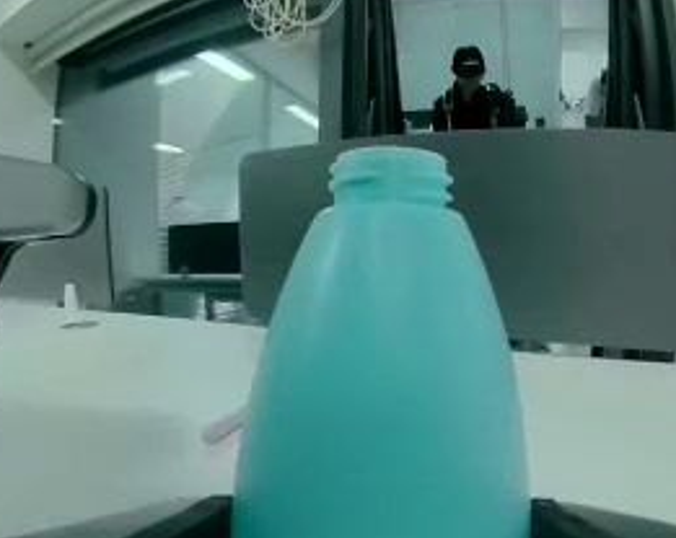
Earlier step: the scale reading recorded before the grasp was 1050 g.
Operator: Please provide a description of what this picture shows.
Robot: The picture shows an open-topped plastic bottle close to the camera at a white table, with a grey partition, glass panels and a person in a dark cap in the office-like background.
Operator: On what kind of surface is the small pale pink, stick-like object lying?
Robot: On a white tabletop.
Operator: Range to the point at (299, 190)?
Robot: about 50.8 cm
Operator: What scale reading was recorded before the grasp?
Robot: The recorded scale reading was 1050 g.
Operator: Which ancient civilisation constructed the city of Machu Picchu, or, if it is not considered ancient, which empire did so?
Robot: The Inca Empire.
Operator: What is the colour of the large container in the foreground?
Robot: The container is turquoise.
Operator: checking depth order, the point at (656, 303) or the point at (407, 402) nearer the camera?
Robot: the point at (407, 402)
Operator: In terms of distance to the camera, which is greater: the point at (545, 309) or the spot @ (382, 448)?
Robot: the point at (545, 309)
